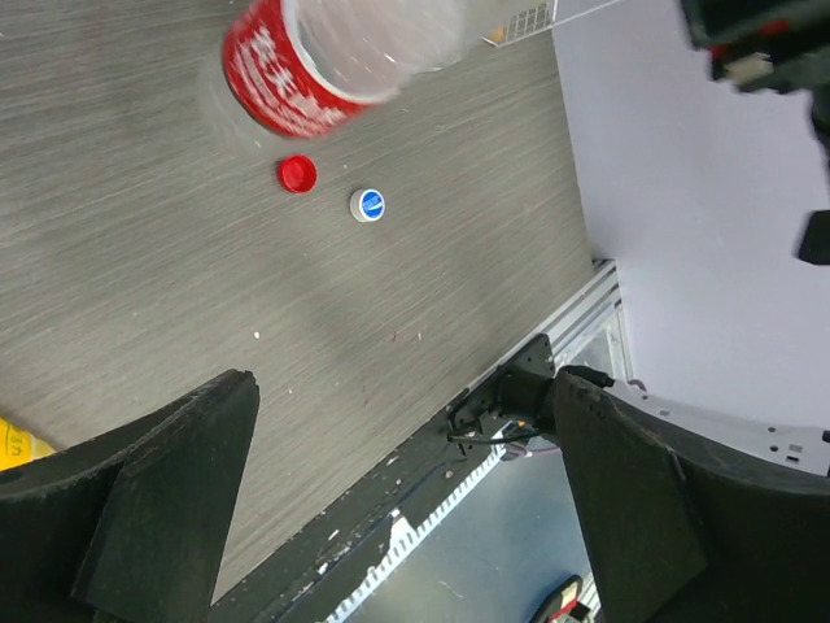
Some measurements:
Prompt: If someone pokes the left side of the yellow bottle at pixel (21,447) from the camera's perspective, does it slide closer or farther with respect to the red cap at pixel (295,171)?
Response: closer

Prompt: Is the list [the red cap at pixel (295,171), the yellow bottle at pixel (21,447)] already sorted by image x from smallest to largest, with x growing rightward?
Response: no

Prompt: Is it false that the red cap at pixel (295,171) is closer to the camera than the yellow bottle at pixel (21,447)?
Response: yes

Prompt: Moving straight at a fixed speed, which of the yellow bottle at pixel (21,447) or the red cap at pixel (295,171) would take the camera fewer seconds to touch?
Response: the yellow bottle

